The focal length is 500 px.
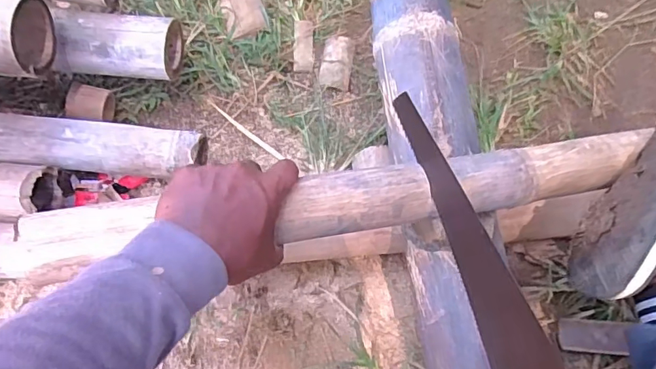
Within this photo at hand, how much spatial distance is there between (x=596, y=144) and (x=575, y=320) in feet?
0.668

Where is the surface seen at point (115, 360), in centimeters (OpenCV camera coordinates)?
(-11.3, 9.3, 25.8)

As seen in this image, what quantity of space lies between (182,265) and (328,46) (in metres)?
0.575

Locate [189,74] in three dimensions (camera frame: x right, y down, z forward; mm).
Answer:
(-217, -172, 789)

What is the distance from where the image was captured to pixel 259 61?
80.4 centimetres

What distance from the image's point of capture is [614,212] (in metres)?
0.471

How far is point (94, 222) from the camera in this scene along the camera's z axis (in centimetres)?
38.3

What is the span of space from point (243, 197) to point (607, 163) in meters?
0.363

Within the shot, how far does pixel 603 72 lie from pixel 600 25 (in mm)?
87

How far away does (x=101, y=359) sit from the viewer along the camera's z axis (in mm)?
251

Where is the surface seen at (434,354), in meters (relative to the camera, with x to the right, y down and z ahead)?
(0.100, 0.161, 0.470)

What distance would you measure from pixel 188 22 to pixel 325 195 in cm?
54.3

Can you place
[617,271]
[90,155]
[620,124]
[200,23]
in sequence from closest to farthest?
[617,271], [90,155], [620,124], [200,23]

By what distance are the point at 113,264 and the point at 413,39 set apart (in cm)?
41.7

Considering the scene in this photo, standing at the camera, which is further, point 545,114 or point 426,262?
point 545,114

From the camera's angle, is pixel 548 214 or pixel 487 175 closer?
pixel 487 175

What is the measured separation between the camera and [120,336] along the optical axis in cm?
26.4

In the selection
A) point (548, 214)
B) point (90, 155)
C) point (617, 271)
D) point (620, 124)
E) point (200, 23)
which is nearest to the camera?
point (617, 271)

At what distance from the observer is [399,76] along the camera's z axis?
0.566m

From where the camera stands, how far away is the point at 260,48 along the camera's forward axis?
81.0cm

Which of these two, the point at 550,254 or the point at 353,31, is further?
the point at 353,31

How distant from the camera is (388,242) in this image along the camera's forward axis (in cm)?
58.1

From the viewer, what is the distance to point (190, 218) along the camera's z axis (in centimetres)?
35.6
